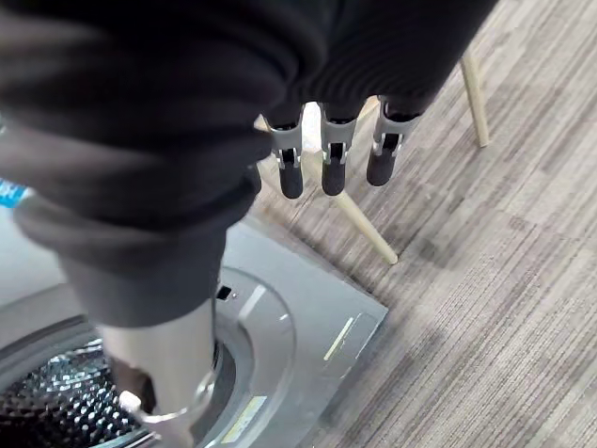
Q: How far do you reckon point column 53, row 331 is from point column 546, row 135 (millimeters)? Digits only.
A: 864
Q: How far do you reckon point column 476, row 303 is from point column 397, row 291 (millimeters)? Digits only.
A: 146
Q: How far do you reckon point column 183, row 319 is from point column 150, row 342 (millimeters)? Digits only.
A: 9
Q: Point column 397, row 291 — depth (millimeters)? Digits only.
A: 659
